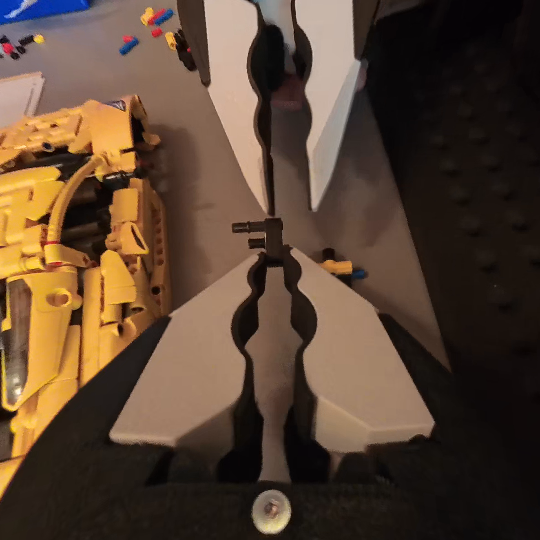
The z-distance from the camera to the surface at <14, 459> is 121 mm.
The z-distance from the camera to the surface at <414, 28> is 262 mm.
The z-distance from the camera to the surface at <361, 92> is 268 mm.
